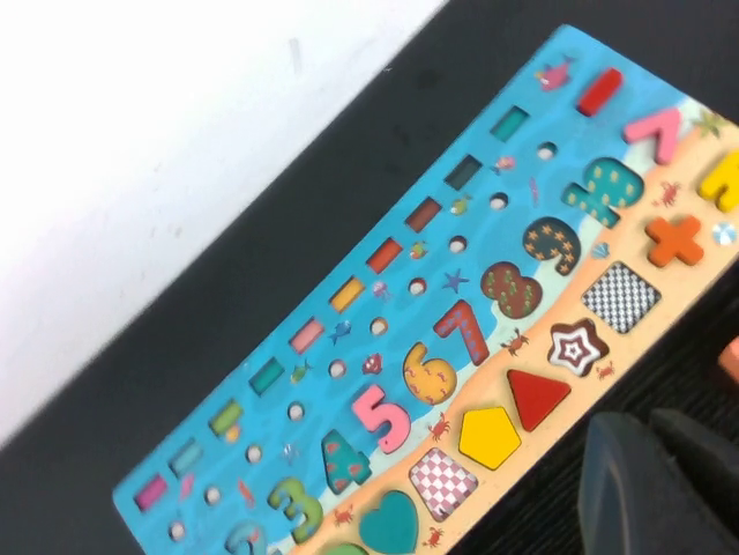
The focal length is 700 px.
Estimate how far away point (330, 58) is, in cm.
47.9
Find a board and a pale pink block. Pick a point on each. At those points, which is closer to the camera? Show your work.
Board: pixel (547, 249), depth ~ 43.1 cm
Pale pink block: pixel (312, 330), depth ~ 47.8 cm
Depths: 43.1 < 47.8
Closer: board
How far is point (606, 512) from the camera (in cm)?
10.1
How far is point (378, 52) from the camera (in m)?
0.50
